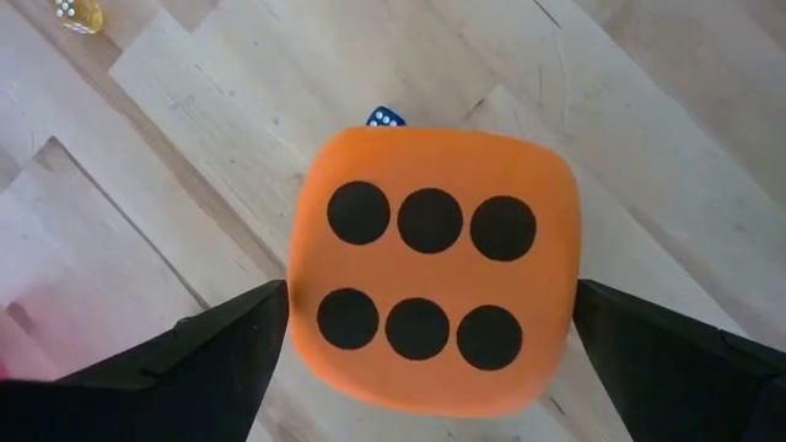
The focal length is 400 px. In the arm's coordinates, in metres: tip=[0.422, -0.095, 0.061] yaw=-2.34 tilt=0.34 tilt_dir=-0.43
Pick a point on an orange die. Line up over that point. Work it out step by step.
Orange die: at (430, 270)
Where the gripper would land: (433, 294)
Offset right in the picture ≈ 0.000 m
Offset up in the picture ≈ 0.007 m
Picture right, in the arm's axes = (cos(yaw), sin(yaw)) = (cos(-2.34), sin(-2.34)) = (-0.696, -0.718)
Picture up, in the arm's axes = (-sin(yaw), cos(yaw)) = (0.718, -0.696)
Move = offset right · picture right + offset up · picture up = 0.000 · (-0.696, -0.718) + 0.007 · (0.718, -0.696) = (0.005, -0.005) m
Target = tip + move = (0.422, -0.095) + (0.005, -0.005) = (0.427, -0.100) m
Distance to move = √(0.005² + (-0.005)²) = 0.007 m
Lined up already (within 0.02 m)? 0.007 < 0.02, so yes
